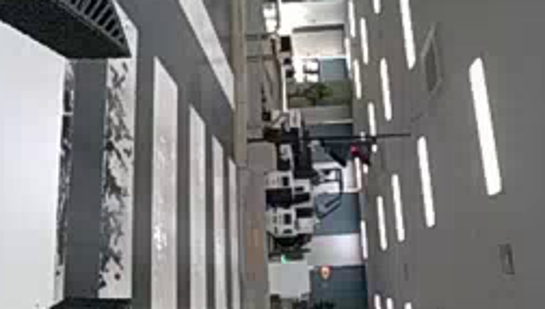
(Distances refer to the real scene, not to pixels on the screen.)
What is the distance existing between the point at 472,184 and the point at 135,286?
341.0 cm

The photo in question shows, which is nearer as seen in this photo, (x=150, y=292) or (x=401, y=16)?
(x=150, y=292)

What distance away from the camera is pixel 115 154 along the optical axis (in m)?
2.662

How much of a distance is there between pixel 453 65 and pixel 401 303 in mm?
5337

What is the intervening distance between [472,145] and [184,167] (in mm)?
2790

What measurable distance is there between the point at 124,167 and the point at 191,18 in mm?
2357

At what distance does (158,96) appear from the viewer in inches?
137.82

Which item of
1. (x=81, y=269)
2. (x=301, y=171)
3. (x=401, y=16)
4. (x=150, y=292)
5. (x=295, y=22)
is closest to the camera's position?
(x=81, y=269)

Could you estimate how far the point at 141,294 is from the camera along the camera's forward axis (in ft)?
9.348

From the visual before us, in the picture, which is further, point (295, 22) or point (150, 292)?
point (295, 22)

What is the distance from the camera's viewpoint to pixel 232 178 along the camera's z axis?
6316 mm

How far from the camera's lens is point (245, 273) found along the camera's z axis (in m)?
6.759

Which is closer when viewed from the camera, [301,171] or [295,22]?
[301,171]

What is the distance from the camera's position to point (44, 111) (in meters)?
0.620

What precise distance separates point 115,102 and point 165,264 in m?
1.255

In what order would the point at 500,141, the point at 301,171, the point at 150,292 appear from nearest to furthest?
the point at 150,292
the point at 500,141
the point at 301,171

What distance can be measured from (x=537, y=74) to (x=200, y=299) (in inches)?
128.27

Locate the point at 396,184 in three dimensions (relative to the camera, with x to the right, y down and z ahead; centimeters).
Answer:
(231.1, 56.7, 860.0)

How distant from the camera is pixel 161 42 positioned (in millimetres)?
3643

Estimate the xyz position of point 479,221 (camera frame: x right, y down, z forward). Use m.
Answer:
(2.026, 0.659, 4.473)

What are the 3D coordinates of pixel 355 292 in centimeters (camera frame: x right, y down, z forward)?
(240.5, 400.0, 1327.3)

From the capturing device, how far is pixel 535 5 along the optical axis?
10.562ft

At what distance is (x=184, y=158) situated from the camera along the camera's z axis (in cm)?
403.2
